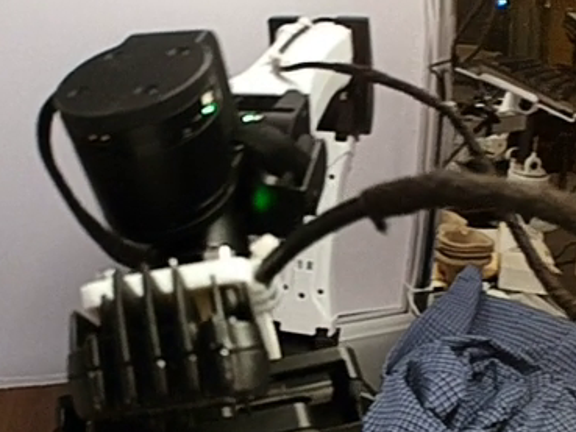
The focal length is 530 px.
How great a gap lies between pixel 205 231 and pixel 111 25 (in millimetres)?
461

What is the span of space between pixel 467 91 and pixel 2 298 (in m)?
0.699

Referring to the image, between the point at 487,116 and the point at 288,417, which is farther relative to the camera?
the point at 487,116

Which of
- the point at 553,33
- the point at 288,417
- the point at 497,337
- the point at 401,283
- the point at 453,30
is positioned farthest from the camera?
the point at 553,33

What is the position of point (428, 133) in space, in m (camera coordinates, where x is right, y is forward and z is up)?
(0.196, 0.713, 0.116)

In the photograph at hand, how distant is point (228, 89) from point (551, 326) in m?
0.680

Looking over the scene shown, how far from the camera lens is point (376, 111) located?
70.4 centimetres

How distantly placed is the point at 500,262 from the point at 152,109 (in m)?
0.842

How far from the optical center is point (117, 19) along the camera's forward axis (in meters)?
0.562

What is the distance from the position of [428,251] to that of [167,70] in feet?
2.171

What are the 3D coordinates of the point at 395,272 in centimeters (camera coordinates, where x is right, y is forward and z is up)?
(16.7, 80.1, -8.5)

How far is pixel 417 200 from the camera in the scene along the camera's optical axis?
0.097m

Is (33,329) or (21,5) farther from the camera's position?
(33,329)

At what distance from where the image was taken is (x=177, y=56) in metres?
0.178

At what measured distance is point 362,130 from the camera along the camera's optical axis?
1.613ft

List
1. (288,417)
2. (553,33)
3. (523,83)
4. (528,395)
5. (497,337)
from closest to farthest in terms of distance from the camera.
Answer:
(288,417) → (528,395) → (523,83) → (497,337) → (553,33)

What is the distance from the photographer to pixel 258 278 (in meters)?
0.117

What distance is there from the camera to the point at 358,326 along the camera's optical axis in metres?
0.783

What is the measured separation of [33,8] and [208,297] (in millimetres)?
573

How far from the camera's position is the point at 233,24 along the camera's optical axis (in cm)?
60.0

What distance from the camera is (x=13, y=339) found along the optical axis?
0.651 meters

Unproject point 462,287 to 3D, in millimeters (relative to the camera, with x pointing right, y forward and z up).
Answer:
(273, 784, -108)

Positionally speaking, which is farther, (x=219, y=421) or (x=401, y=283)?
(x=401, y=283)
